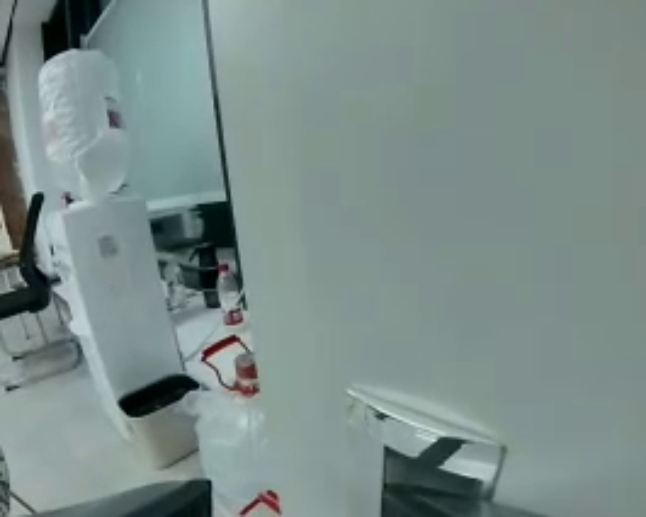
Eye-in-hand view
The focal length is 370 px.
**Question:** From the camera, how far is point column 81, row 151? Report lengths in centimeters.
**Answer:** That's 96.5cm.

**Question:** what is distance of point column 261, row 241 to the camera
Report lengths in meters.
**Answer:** 0.106m.

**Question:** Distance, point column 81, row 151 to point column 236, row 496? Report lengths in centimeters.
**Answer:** The distance is about 103.3cm.

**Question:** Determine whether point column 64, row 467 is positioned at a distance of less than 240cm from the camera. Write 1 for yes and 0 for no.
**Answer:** 1

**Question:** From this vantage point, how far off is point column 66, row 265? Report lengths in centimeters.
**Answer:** I'd say 98.9cm.

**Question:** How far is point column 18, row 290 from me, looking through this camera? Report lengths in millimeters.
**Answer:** Roughly 1576mm from the viewpoint.

